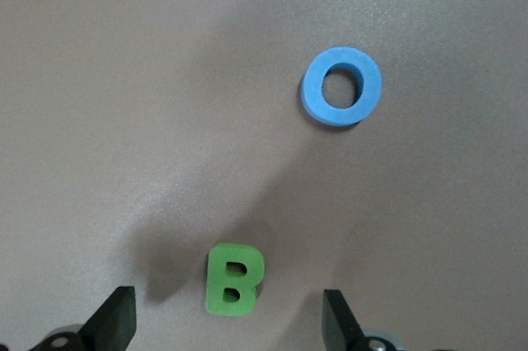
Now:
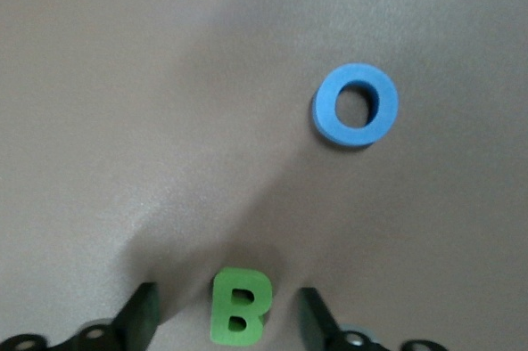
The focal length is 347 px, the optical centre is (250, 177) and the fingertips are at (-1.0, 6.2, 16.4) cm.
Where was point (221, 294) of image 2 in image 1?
[216, 267]
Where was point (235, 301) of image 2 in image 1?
[228, 273]
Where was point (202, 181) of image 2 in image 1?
[205, 168]
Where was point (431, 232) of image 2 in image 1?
[415, 208]
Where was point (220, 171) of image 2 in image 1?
[220, 157]
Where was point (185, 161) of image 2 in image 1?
[188, 150]
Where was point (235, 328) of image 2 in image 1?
[230, 299]
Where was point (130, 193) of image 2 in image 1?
[136, 185]
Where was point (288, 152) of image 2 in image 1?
[279, 133]
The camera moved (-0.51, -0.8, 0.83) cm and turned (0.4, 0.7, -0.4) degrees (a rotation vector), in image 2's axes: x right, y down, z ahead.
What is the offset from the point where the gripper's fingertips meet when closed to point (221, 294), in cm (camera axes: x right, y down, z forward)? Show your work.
Match in image 1: (216, 267)
Lens distortion: small
Without the rotation = (216, 267) rotated by (-0.4, -0.7, 0.4) degrees = (211, 269)
Disparity in y = 269 - 294 = -25 px
Pixels from centre = 269 - 177 = 92 px
Depth = (focal length * move down - pixels from centre * move ahead) / disparity = (347 * (-0.8) - 92 * 0.83) / (-25) = (-277.6 - 76.36) / (-25) = -353.96 / (-25) = 14.2 cm
Right of the camera = (x - centre x) * depth / focal length = (221 - 250) * 14.2 / 347 = -1.2 cm
Down from the camera = (y - centre y) * depth / focal length = (294 - 177) * 14.2 / 347 = 4.8 cm
From the fingertips = (right, down, depth) - fingertips = (-1.2, 4.8, 14.2) - (-1.0, 6.2, 16.4) = (-0.2, -1.4, -2.2) cm
Between the fingers? maybe
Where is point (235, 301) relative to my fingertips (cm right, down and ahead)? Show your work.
Match in image 1: (228, 273)
Lens distortion: small
Without the rotation = (228, 273) rotated by (-0.4, -0.7, 0.4) degrees = (223, 276)
Disparity in y = 276 - 301 = -25 px
Pixels from centre = 276 - 177 = 99 px
Depth = (focal length * move down - pixels from centre * move ahead) / disparity = (347 * (-0.8) - 99 * 0.83) / (-25) = (-277.6 - 82.17) / (-25) = -359.77 / (-25) = 14.4 cm
Right of the camera = (x - centre x) * depth / focal length = (235 - 250) * 14.4 / 347 = -0.6 cm
Down from the camera = (y - centre y) * depth / focal length = (301 - 177) * 14.4 / 347 = 5.1 cm
From the fingertips = (right, down, depth) - fingertips = (-0.6, 5.1, 14.4) - (-1.0, 6.2, 16.4) = (0.4, -1.1, -2.0) cm
Between the fingers? maybe
